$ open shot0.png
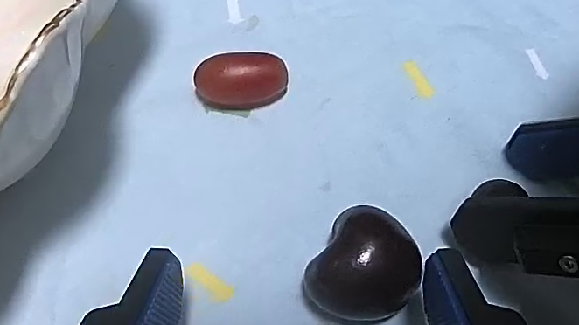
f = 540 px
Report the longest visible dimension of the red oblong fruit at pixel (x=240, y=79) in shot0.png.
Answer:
0.031 m
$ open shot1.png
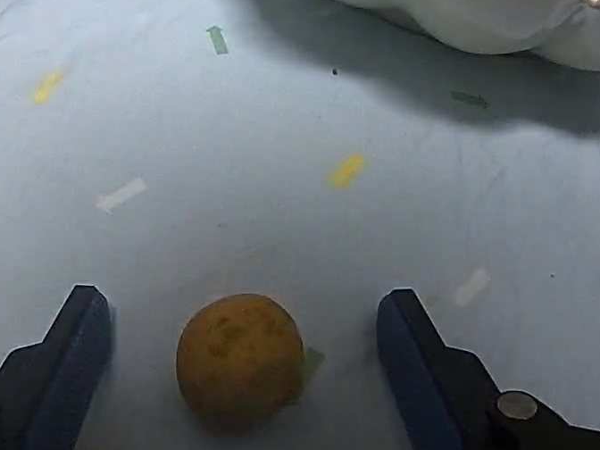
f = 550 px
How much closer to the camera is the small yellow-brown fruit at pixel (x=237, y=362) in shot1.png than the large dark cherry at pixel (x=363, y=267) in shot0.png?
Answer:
0.029 m
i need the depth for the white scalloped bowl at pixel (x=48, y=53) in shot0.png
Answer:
0.102 m
